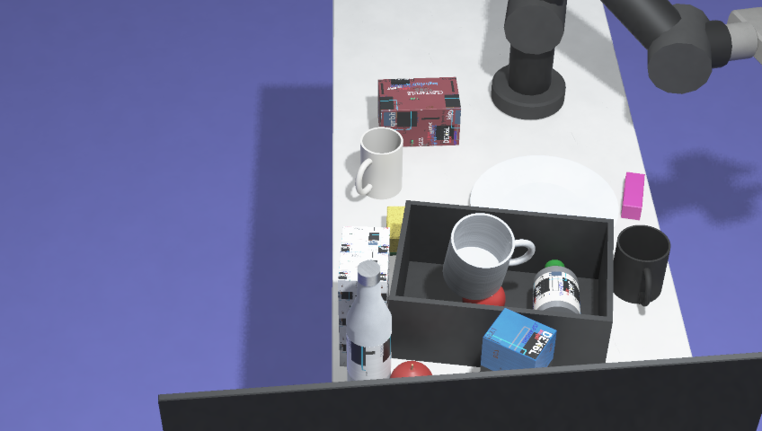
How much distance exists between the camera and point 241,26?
3690mm

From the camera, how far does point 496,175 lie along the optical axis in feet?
7.062

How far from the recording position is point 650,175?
324.7 centimetres

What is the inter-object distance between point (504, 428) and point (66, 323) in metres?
1.775

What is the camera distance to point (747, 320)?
2905mm

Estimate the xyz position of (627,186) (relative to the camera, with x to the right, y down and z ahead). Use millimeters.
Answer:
(388, -46, 2115)

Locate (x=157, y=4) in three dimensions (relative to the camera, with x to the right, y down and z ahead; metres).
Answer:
(-0.625, -0.590, 3.763)

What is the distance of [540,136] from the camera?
2248 millimetres

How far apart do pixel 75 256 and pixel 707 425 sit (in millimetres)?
1989

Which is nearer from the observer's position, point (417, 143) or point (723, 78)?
point (417, 143)

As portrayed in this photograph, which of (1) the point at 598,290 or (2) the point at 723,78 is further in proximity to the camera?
(2) the point at 723,78

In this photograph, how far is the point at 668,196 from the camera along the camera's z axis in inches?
125.74

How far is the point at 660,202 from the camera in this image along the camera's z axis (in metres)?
3.178

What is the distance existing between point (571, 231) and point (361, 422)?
0.749 metres

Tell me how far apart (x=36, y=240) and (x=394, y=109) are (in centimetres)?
123.6

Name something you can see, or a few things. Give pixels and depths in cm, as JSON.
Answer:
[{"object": "box", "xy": [420, 109], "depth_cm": 217.3}, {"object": "mug", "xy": [639, 274], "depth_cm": 192.8}]

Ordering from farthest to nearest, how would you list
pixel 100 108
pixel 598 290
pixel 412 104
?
pixel 100 108
pixel 412 104
pixel 598 290

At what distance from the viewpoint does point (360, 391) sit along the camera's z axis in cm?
124.3
